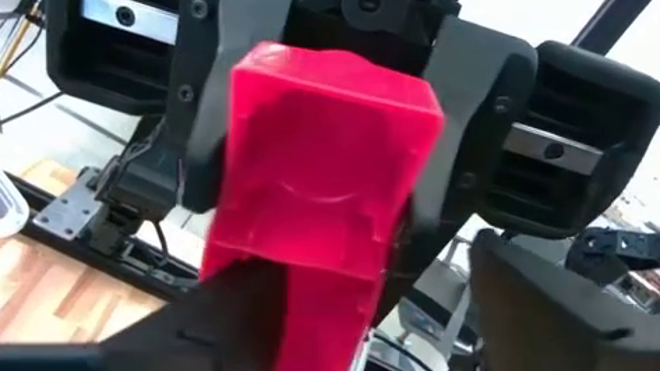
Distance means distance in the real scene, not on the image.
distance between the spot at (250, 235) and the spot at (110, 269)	565 millimetres.
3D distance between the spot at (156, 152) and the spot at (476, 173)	480 millimetres.
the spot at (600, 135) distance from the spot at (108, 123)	2876 millimetres.
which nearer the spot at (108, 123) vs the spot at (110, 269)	The spot at (110, 269).
